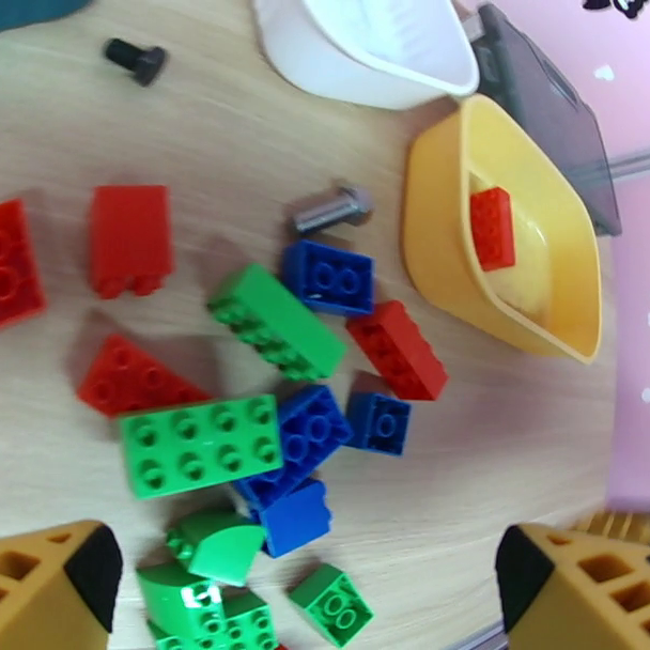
Which direction, left or right from the camera's perspective, does the screw seen at (145, 64) travel if someone pushes it directly away from the red lego seen at (0, 269)?
Answer:
right
If the screw seen at (145, 64) and the red lego seen at (0, 269) traded places, would the red lego seen at (0, 269) end up to the right or left of the screw seen at (145, 64)?
Answer:
right
If you had to point to where the yellow tray seen at (540, 306) isn't, would you point right or left of centre?
Answer:
left
If only the left half of the picture were kept, would the yellow tray seen at (540, 306) be cropped out?
Answer:
yes
